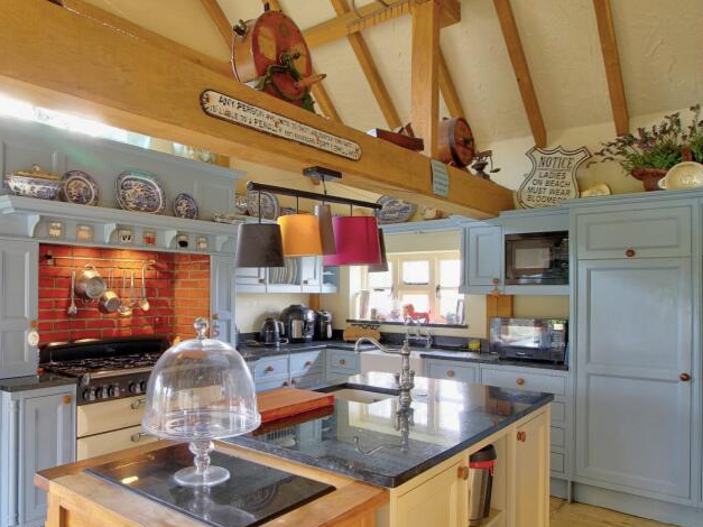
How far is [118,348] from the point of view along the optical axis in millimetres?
3620

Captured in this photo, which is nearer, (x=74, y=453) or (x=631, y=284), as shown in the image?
(x=74, y=453)

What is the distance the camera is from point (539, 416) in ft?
9.25

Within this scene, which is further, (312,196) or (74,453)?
(74,453)

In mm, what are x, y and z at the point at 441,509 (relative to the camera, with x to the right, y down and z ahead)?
(297, 844, 1867)

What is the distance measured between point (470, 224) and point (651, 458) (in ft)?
7.01

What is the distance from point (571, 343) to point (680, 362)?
2.05 feet

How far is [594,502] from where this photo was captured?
4028 mm

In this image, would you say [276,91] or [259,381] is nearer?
[276,91]

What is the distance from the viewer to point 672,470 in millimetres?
3765

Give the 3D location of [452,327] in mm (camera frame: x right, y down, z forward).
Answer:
(921, 622, 5302)

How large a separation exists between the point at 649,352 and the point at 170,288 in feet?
11.2

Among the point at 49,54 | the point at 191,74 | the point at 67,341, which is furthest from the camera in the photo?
the point at 67,341

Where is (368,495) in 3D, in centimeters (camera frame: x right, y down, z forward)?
(4, 66, 153)

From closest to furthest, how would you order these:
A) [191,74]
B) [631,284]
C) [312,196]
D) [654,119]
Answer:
[191,74] → [312,196] → [631,284] → [654,119]

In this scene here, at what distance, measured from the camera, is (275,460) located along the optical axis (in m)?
1.78

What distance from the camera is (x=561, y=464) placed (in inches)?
161

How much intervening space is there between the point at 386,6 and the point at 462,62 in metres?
1.05

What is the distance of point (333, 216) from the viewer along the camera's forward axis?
239 cm

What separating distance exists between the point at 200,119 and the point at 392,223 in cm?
365

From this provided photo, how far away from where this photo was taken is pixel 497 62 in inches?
182

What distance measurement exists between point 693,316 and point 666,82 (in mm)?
1768

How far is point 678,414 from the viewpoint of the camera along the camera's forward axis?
3771 millimetres
